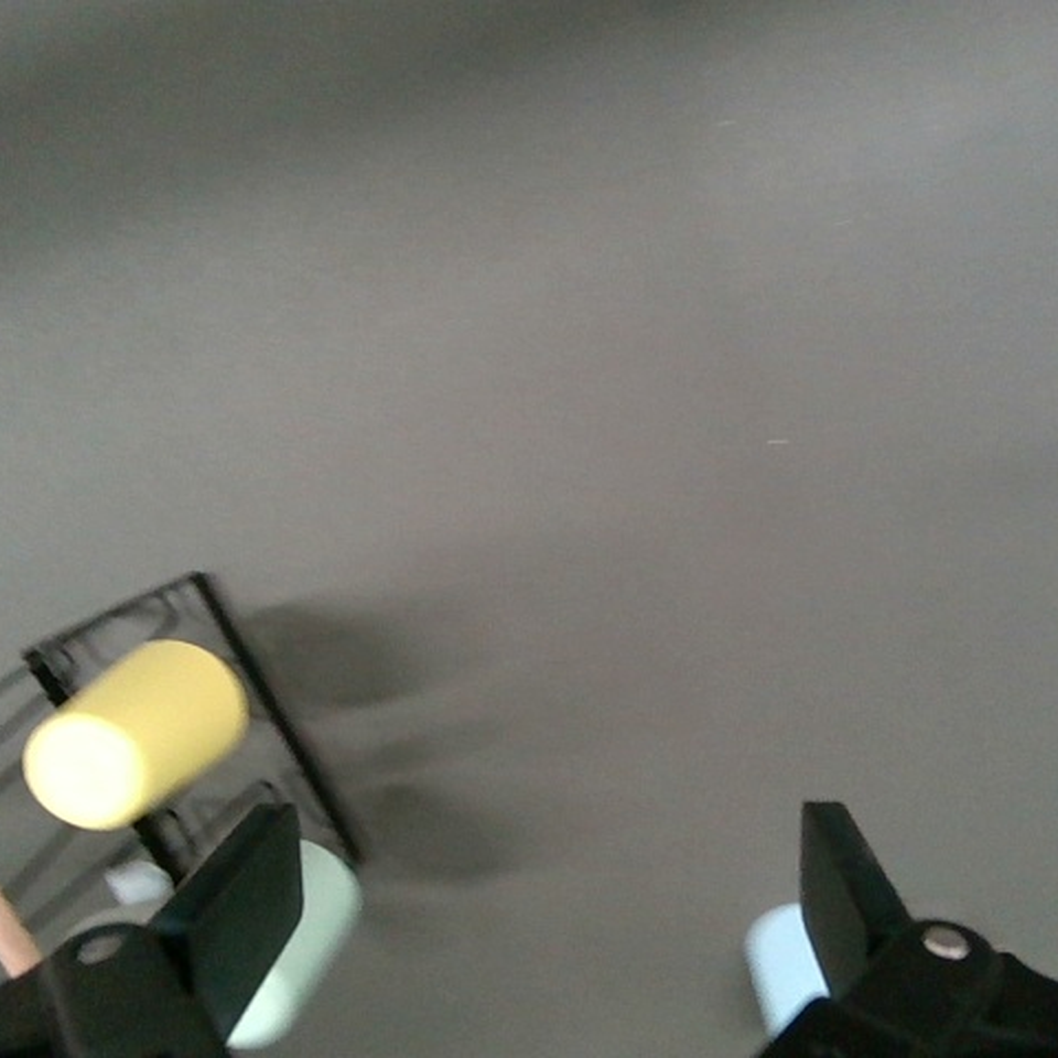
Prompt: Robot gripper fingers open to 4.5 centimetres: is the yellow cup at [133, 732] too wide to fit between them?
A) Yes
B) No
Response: A) Yes

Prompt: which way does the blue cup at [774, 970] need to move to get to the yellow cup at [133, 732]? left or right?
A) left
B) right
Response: A) left

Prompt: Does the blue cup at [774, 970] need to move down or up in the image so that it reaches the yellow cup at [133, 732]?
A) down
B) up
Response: B) up

